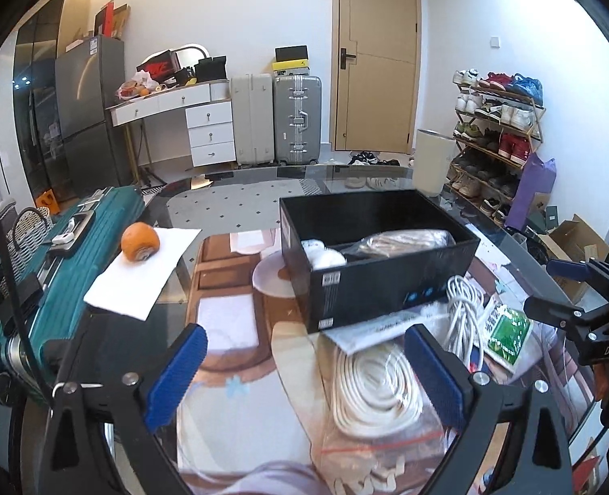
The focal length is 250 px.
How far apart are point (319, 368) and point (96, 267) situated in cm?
39.4

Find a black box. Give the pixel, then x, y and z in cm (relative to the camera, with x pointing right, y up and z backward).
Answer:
[392, 277], at (7.1, -2.4, -18.9)

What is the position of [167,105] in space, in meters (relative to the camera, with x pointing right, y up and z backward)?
(-0.987, 1.030, -1.379)

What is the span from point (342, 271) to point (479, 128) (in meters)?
1.958

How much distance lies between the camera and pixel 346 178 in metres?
0.528

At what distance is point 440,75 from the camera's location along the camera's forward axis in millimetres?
1666

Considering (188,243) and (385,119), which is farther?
(385,119)

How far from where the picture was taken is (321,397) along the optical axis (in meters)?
0.159

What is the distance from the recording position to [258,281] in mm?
259

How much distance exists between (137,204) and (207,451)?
648 mm

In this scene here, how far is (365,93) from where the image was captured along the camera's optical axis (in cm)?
201.3

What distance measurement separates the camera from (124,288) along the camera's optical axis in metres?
0.240

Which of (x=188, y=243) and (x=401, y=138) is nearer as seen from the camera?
(x=188, y=243)

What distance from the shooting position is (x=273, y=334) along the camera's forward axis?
8.08 inches

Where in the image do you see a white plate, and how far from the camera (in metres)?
(271,275), 0.267 metres

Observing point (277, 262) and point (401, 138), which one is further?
point (401, 138)

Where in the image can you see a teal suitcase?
[65,245]

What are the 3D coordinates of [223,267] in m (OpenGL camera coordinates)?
(-0.093, -0.023, -0.276)

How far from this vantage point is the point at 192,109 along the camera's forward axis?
146.2 cm

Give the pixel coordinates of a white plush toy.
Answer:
(321, 254)

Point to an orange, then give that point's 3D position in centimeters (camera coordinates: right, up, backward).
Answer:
(140, 242), at (-21.0, 0.9, -26.8)

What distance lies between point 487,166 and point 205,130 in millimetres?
2038
